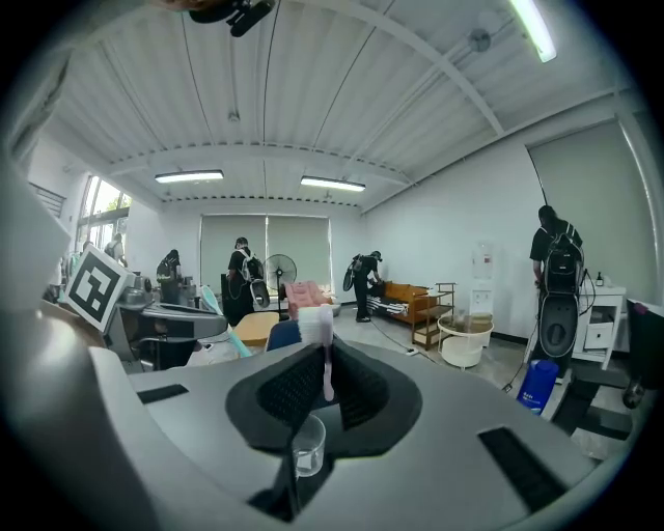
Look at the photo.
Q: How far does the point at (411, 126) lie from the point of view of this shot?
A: Approx. 155.3 centimetres.
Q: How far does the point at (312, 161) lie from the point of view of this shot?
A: Approx. 213.8 centimetres.
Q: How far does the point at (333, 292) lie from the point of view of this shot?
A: Approx. 429.1 centimetres.
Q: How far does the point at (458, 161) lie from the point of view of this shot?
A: Approx. 189.0 centimetres.
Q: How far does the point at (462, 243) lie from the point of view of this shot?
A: Approx. 204.3 centimetres.
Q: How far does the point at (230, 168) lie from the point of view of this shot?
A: Approx. 228.6 centimetres.
